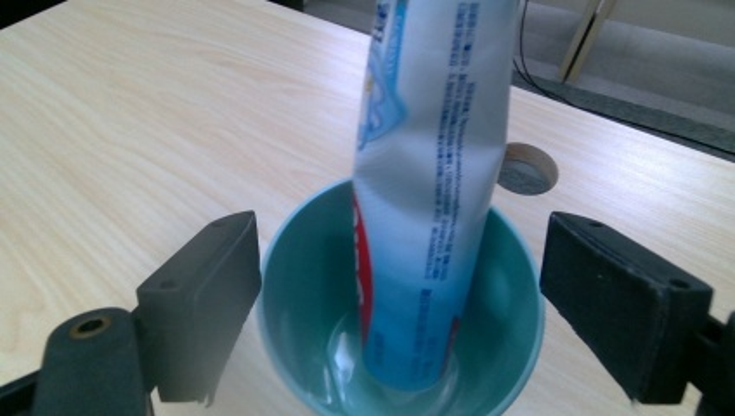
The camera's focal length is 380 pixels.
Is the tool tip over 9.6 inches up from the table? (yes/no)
no

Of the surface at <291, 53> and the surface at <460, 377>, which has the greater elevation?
It's the surface at <460, 377>.

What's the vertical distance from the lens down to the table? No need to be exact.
It's 8 inches up.

